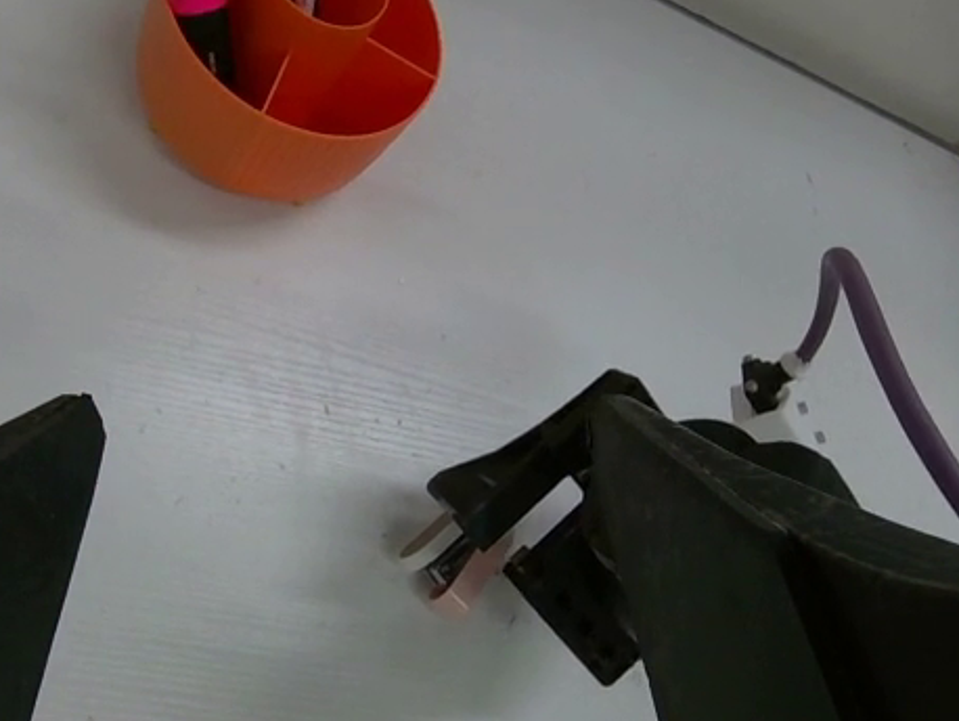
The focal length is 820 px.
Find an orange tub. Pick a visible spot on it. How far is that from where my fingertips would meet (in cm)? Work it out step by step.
Where the fingertips would meet: at (344, 411), depth ≈ 14.9 cm
Orange tub: at (336, 80), depth ≈ 41.9 cm
Forward = object depth - fingertip depth = 41.9 - 14.9 = 27.0 cm
Right of the fingertips ≈ -1.5 cm
Down from the fingertips ≈ -14.0 cm
Straight-line distance = sqrt(forward^2 + right^2 + down^2) = sqrt(27.0^2 + (-1.5)^2 + (-14.0)^2) = 30.5 cm
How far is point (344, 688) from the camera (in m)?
0.398
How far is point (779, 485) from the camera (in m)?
0.098
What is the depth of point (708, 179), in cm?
64.2
